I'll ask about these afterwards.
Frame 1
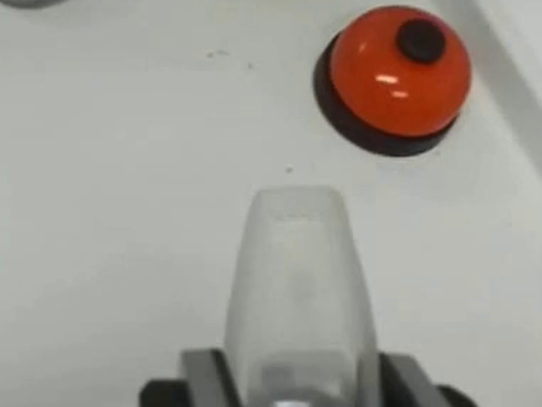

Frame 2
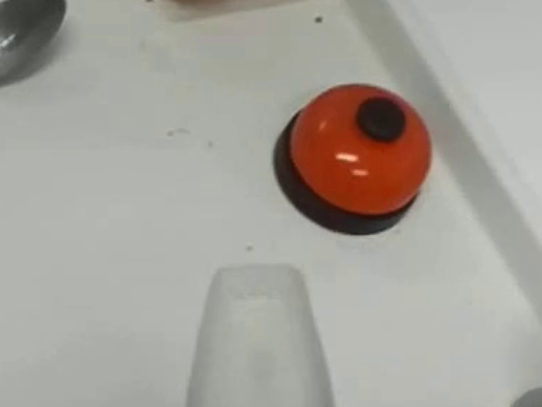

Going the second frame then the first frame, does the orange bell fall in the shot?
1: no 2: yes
1
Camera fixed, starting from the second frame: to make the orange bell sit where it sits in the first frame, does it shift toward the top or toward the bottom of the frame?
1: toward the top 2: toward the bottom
1
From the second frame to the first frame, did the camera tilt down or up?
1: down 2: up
1
